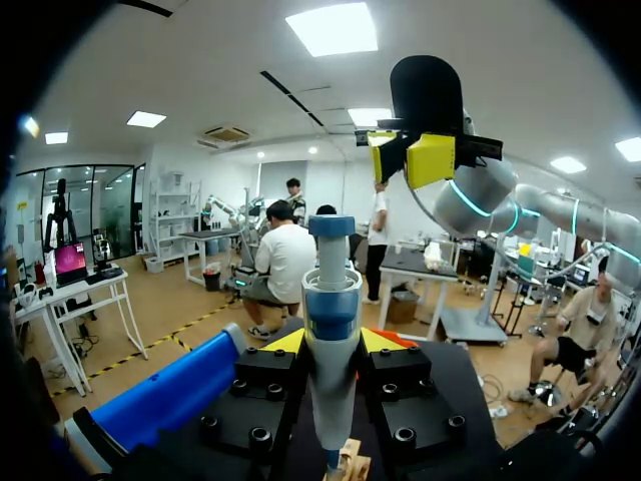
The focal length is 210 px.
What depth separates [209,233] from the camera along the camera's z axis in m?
2.96

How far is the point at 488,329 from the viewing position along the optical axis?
1801 mm

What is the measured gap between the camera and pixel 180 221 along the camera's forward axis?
12.806 feet

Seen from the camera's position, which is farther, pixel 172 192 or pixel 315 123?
pixel 172 192

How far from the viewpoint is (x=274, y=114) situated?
2.70m

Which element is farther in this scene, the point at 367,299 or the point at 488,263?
the point at 488,263

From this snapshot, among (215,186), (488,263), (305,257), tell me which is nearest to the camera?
(305,257)

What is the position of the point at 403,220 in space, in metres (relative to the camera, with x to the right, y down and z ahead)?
(1.781, -0.717, 4.977)

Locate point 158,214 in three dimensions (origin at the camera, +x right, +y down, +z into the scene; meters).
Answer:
(-3.540, -0.729, 3.289)

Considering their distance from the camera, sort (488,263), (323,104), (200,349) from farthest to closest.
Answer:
(488,263), (323,104), (200,349)

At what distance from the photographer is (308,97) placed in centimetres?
217.9

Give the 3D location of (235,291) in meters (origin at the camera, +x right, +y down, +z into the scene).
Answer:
(-1.321, 0.571, 2.732)

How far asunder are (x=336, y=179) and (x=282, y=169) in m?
1.68

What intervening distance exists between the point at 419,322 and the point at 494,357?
1039 mm

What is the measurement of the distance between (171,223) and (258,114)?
2.92 metres

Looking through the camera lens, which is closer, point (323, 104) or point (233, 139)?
point (323, 104)

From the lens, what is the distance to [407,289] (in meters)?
2.55

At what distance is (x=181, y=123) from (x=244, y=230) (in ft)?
7.52

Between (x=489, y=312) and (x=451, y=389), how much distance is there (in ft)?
7.04

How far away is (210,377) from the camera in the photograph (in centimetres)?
20.0

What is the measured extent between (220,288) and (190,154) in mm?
3443

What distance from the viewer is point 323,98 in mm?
2205

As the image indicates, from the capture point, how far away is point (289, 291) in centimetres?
149.4
